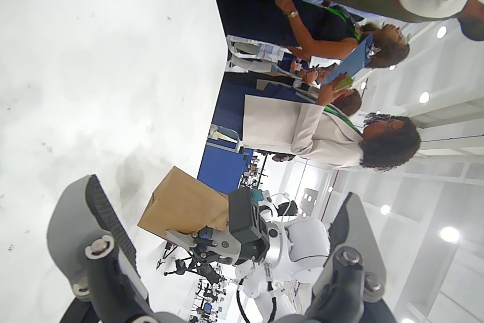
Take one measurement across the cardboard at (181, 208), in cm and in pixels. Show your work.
Actual size ≈ 12.3 cm
Opposite edges: (152, 194), (223, 230)
Apparent size = √((223 − 152)² + (230 − 194)²) = 80 px
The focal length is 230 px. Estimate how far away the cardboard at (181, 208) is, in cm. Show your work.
Distance = focal length × actual size / apparent size = 230 × 12.3 / 80 = 35.4 cm
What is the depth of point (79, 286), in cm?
7.5
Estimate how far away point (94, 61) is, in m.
0.220
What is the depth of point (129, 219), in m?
0.393
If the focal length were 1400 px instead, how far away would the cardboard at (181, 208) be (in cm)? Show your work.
Distance = focal length × actual size / apparent size = 1400 × 12.3 / 80 = 215.2 cm
